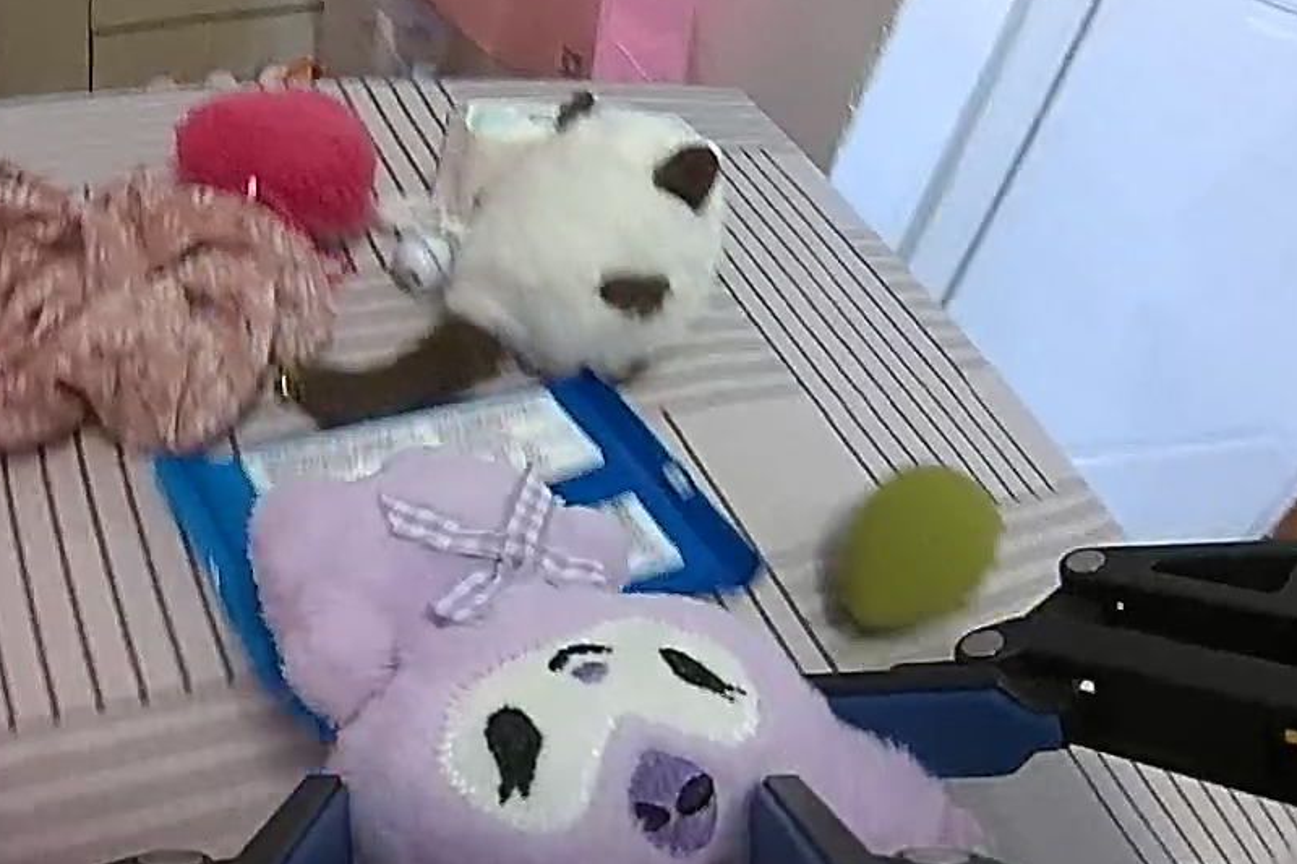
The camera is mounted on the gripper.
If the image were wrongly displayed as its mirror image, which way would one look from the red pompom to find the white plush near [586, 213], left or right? Left.
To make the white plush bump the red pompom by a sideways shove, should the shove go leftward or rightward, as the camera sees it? Leftward.
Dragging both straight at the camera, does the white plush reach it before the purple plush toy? No.
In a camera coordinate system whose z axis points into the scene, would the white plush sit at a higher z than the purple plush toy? Yes.
